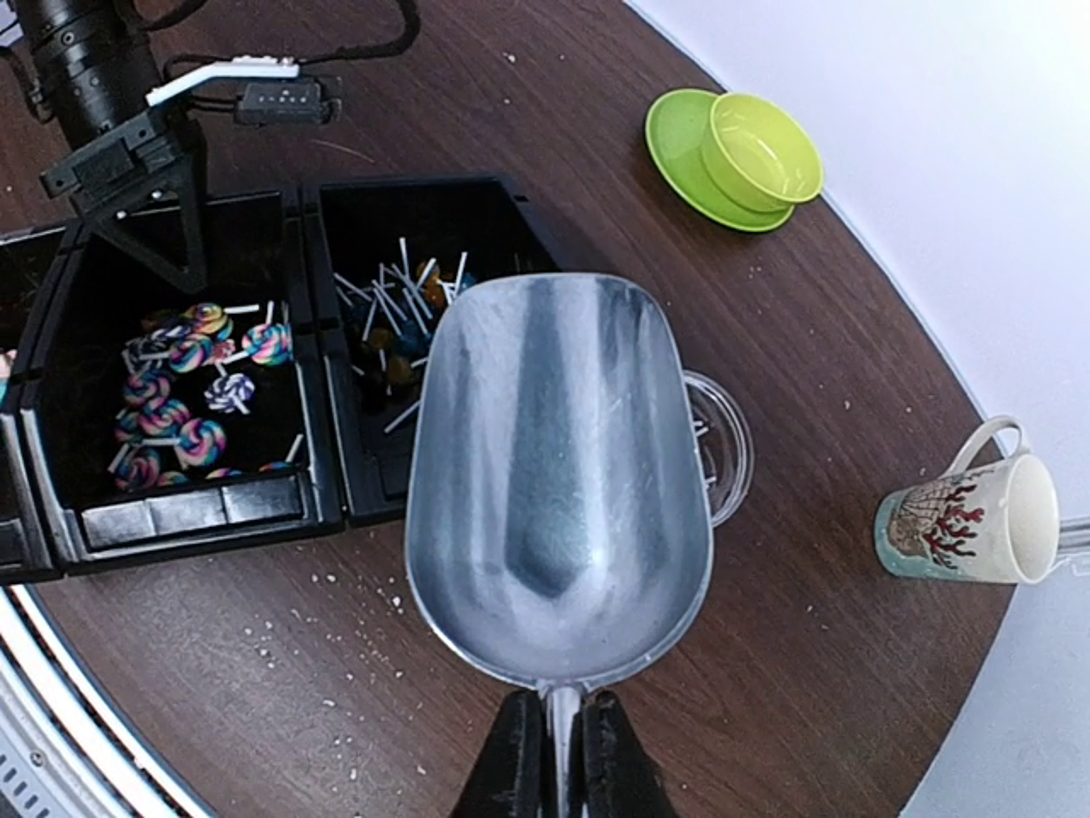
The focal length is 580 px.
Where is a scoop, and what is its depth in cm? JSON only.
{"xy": [557, 527], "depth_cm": 11.3}
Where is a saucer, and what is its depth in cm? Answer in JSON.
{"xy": [678, 118], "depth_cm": 45.9}
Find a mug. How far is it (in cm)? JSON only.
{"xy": [981, 524], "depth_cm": 31.5}
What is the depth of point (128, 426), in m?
0.237
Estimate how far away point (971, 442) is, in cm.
39.5
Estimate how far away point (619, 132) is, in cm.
44.7
